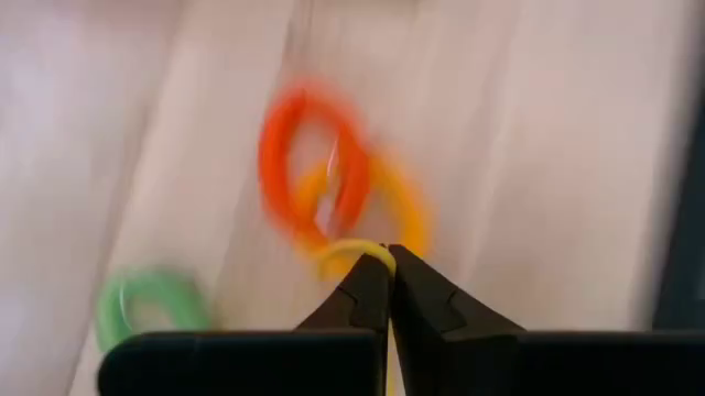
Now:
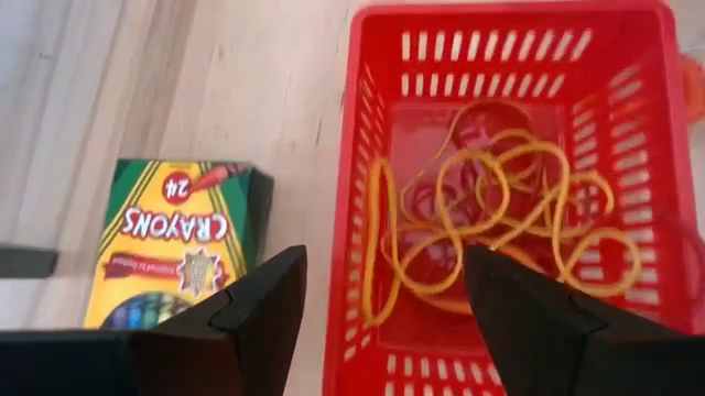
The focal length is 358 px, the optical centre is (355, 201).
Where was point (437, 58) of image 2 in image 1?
out of view
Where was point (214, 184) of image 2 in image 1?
out of view
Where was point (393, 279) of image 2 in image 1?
out of view
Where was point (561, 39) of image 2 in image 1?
out of view
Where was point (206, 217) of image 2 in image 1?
out of view
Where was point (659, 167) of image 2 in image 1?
out of view
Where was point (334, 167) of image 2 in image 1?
out of view
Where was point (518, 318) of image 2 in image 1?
on the gripper
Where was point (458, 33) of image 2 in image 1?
out of view
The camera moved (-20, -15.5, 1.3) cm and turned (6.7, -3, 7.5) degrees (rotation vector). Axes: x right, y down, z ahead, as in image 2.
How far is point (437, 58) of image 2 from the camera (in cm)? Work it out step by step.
Match in image 1: out of view, so can't triangulate
Depth by eye ≈ 15.8 cm
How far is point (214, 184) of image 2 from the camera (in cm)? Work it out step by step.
Match in image 1: out of view, so can't triangulate
Depth by eye ≈ 16.6 cm
